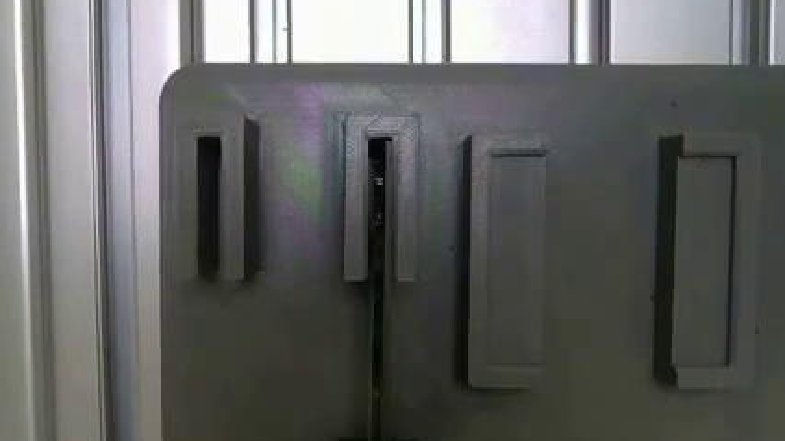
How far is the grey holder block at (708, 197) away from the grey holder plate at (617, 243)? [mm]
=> 22 mm
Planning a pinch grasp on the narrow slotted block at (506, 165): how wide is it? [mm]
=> 17 mm
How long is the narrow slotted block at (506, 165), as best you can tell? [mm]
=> 57 mm
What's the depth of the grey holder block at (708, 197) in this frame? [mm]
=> 166 mm
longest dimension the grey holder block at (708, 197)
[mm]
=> 58 mm
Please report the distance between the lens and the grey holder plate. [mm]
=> 174 mm
